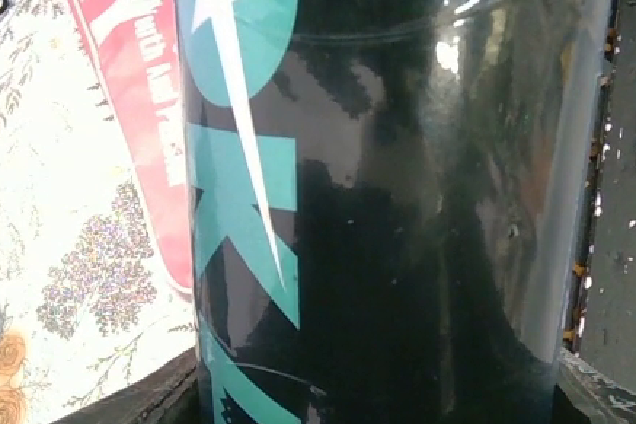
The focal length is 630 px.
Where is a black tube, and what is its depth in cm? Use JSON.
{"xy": [395, 35], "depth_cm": 6.9}
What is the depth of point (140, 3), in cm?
47.6
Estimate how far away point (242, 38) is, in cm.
7.2
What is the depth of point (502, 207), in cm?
7.8
